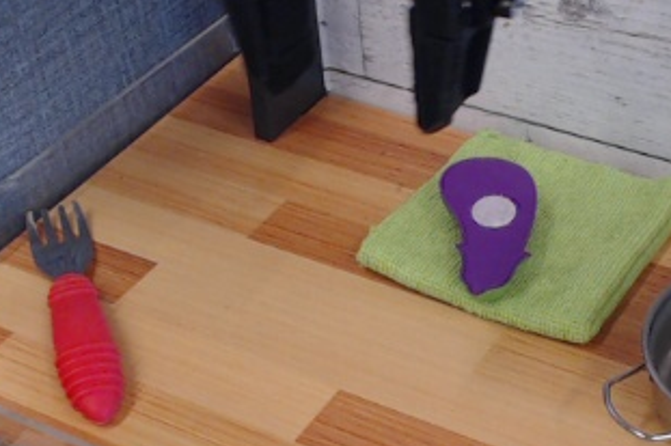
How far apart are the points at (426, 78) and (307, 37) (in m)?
0.061
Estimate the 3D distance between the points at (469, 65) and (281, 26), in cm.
5.9
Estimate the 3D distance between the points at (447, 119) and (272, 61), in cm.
6.0
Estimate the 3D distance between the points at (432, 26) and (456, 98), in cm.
2.4
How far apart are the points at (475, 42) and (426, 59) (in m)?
0.025
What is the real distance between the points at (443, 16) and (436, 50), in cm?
1.1
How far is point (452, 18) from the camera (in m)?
0.354
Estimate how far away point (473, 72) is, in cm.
39.2
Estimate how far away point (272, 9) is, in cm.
39.0
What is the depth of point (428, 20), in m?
0.358
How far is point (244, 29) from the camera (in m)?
0.388
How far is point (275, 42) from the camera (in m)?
0.396
